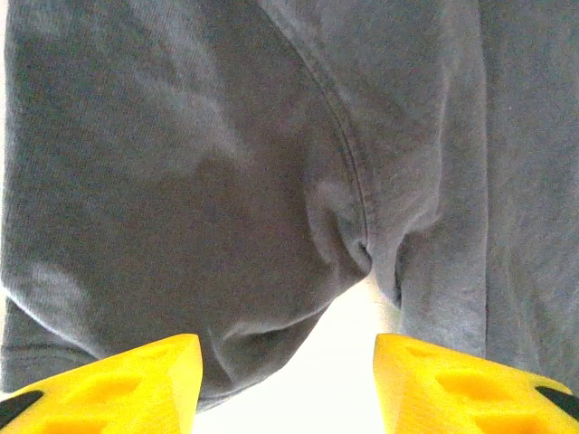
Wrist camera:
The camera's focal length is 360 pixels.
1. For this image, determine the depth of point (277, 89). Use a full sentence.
The range from the camera to point (277, 89) is 14.7 centimeters.
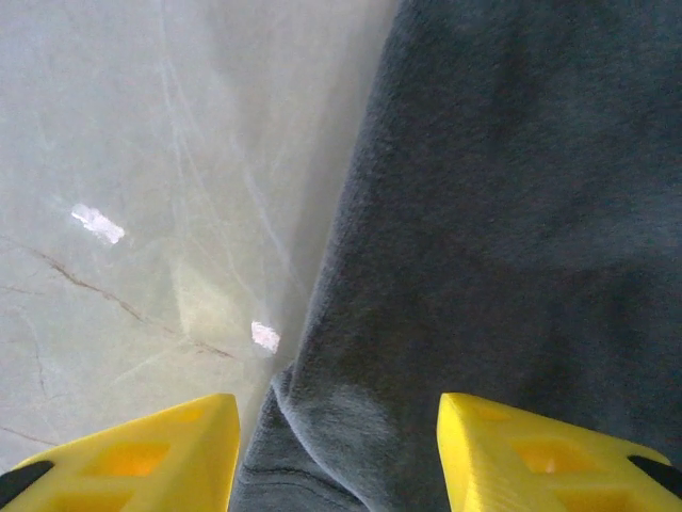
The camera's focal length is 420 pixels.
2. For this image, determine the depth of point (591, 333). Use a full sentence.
The range from the camera to point (591, 333) is 10.3 centimeters.
